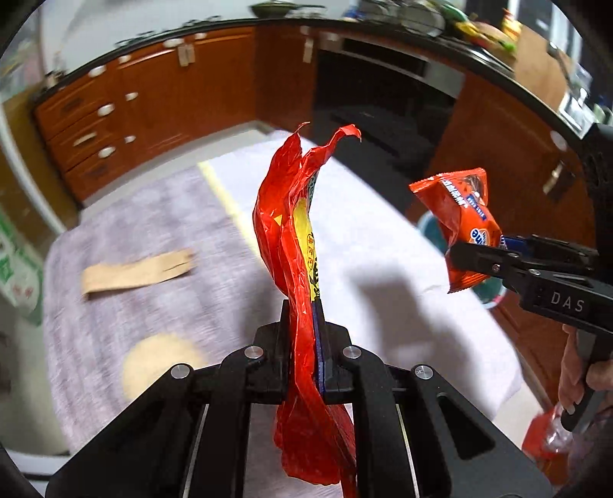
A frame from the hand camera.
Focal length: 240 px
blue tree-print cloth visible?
No
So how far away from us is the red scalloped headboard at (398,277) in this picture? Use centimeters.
The camera can't see the red scalloped headboard from here.
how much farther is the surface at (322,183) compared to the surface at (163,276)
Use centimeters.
11.5 cm
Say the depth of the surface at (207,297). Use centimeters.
24.0 cm
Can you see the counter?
Yes
